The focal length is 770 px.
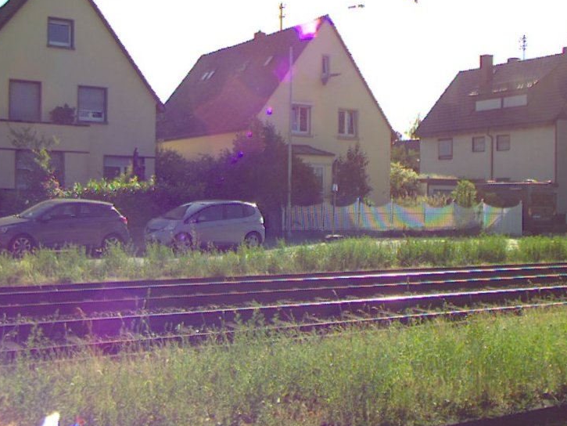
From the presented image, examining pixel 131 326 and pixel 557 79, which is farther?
pixel 557 79

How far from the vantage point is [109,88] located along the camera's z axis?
104 ft

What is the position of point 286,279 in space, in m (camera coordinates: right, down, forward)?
(0.03, 1.15, 14.11)

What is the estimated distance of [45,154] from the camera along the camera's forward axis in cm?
2592

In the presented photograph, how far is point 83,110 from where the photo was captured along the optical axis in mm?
30997

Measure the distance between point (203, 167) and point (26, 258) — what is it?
66.9ft

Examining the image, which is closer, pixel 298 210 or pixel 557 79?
pixel 298 210

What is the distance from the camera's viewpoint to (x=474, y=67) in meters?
58.2

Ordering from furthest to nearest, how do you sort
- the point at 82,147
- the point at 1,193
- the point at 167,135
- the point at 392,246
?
the point at 167,135 > the point at 82,147 > the point at 1,193 > the point at 392,246

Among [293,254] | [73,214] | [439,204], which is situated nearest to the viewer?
[293,254]

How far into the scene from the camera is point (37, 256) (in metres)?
13.2

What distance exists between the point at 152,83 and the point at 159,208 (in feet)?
36.7

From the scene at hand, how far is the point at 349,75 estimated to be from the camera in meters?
39.5

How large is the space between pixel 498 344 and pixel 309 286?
6750 mm

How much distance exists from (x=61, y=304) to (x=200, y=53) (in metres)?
38.5

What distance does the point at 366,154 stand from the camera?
1586 inches

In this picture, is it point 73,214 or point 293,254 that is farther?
point 73,214

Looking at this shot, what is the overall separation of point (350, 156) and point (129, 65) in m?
11.2

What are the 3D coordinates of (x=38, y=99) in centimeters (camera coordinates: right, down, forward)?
(-981, -434, 2989)

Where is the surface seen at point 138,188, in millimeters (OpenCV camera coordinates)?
(-5033, -808, 26120)

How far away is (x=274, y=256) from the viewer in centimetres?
1595

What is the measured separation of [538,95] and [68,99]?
32.3 metres

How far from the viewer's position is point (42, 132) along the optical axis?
28.8m
